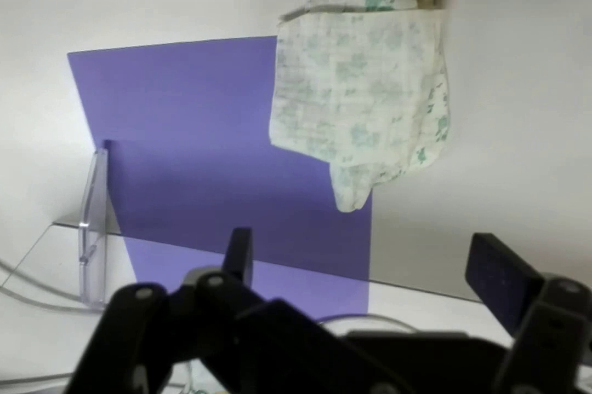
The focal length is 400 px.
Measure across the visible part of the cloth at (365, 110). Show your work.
Actual span ≈ 16.1 cm
Endpoints: (271, 113), (448, 109)
Apparent span = √((448 - 271)² + (113 - 109)²) = 177 px
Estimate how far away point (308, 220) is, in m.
0.42
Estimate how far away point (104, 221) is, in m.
0.40
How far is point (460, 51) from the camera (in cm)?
34.5
